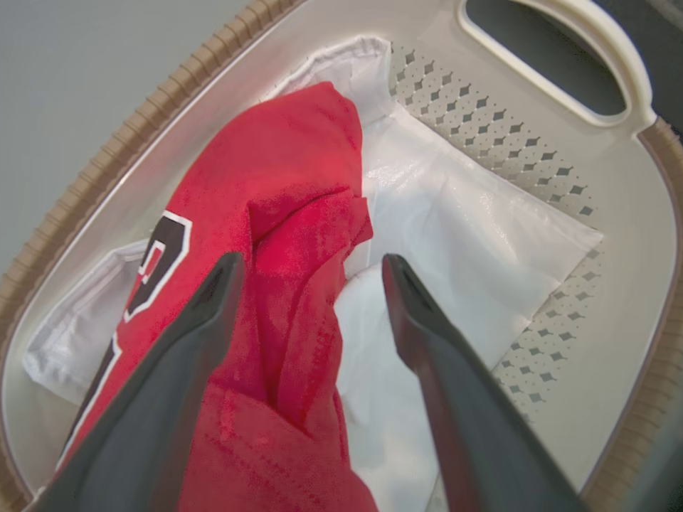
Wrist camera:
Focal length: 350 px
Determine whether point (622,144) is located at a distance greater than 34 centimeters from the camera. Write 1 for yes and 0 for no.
0
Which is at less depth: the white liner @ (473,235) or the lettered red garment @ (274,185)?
the lettered red garment
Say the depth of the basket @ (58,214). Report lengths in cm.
approximately 13.7 centimeters
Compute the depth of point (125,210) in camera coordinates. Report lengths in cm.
approximately 16.7 centimeters
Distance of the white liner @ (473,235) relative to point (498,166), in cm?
approximately 5.0 centimeters
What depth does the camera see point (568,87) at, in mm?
approximately 197 millimeters
